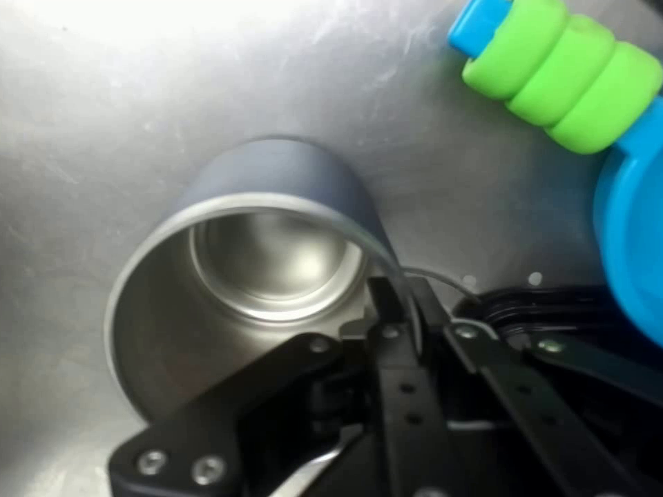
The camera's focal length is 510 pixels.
How far is the point at (64, 376) from me, looking through this camera? Answer: around 255 millimeters
How far is the point at (228, 406) from me, looking through this camera? Answer: around 97 millimeters
How far is the point at (484, 299) from me, looking through this camera? Answer: around 240 millimeters
